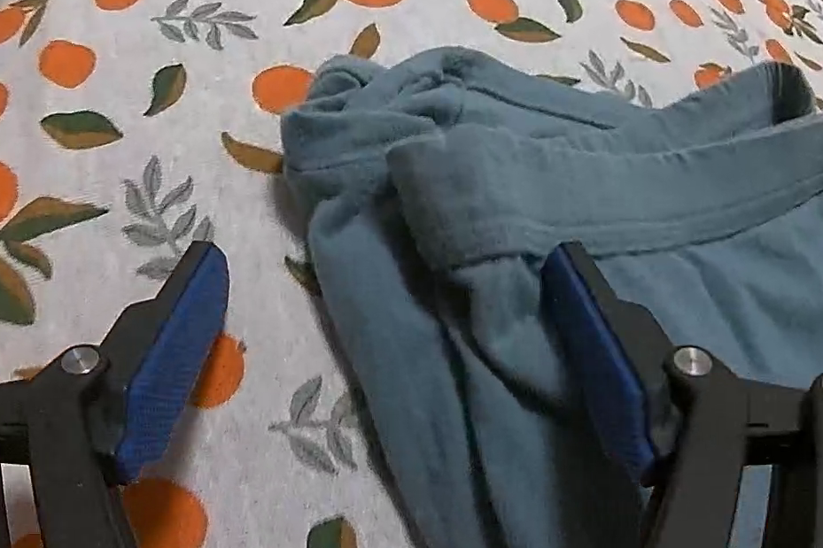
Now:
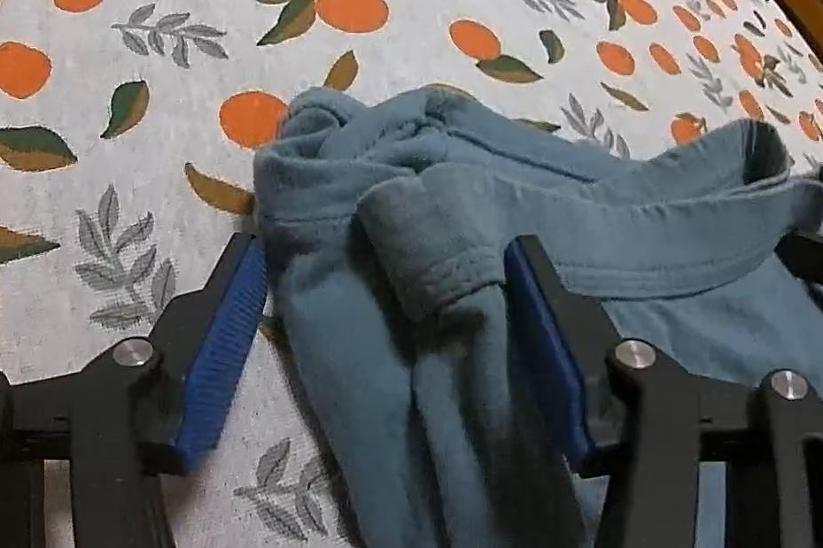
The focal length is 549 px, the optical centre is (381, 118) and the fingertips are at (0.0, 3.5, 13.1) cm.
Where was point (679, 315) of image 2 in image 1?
[711, 260]
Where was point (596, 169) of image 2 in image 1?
[617, 117]
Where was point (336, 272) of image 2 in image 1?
[360, 215]
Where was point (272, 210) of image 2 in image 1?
[298, 161]
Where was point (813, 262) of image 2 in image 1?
out of view
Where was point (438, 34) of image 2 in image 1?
[456, 3]
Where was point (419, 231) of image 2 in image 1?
[440, 192]
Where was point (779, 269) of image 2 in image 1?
[821, 213]
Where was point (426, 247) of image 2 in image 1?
[447, 208]
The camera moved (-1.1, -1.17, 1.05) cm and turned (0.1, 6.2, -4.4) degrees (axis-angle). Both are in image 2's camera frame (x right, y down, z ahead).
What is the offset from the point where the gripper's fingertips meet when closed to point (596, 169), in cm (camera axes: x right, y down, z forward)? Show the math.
In image 1: (617, 117)
Lens distortion: small
Corrected for the turn = (617, 117) rotated by (-0.1, -6.2, 4.4) degrees = (549, 133)
Parallax in x = 549 - 596 = -47 px
Pixels from centre = 549 - 381 = 168 px
Depth = (focal length * move right - pixels from centre * move ahead) / parallax = (549 * (-1.1) - 168 * 1.05) / (-47) = (-603.9 - 176.4) / (-47) = -780.3 / (-47) = 16.6 cm
Right of the camera ≈ 6.9 cm
Down from the camera ≈ 1.6 cm
From the fingertips = (right, down, depth) - fingertips = (6.9, 1.6, 16.6) - (0.0, 3.5, 13.1) = (6.9, -1.9, 3.5) cm
Between the fingers? no
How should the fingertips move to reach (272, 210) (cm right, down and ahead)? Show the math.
In image 1: (298, 161)
Lens distortion: small
Corrected for the turn = (298, 161) rotated by (-0.1, -6.2, 4.4) degrees = (233, 154)
Parallax in y = 154 - 210 = -56 px
Pixels from centre = 154 - 118 = 36 px
Depth = (focal length * move down - pixels from centre * move ahead) / parallax = (549 * (-1.17) - 36 * 1.05) / (-56) = (-642.33 - 37.8) / (-56) = -680.13 / (-56) = 12.1 cm
Right of the camera = (x - centre x) * depth / focal length = (272 - 381) * 12.1 / 549 = -2.4 cm
Down from the camera = (y - centre y) * depth / focal length = (210 - 118) * 12.1 / 549 = 2.0 cm
From the fingertips = (right, down, depth) - fingertips = (-2.4, 2.0, 12.1) - (0.0, 3.5, 13.1) = (-2.4, -1.5, -1.0) cm
Between the fingers? maybe
